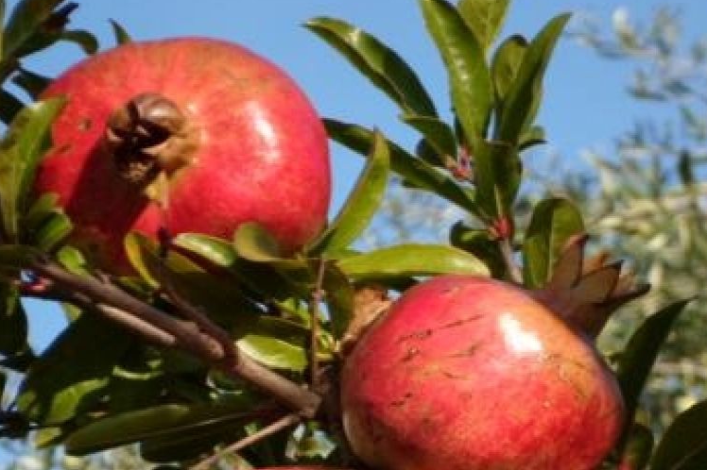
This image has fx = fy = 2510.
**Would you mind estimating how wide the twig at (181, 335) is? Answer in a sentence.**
For the twig at (181, 335), the width is 9 mm.

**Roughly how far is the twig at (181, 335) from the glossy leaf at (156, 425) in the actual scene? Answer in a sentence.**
Between the twig at (181, 335) and the glossy leaf at (156, 425), the distance is 42 mm.

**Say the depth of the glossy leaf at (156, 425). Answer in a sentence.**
The glossy leaf at (156, 425) sits 762 mm from the camera.

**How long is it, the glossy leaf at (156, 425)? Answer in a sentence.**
The estimate for the length of the glossy leaf at (156, 425) is 59 mm.

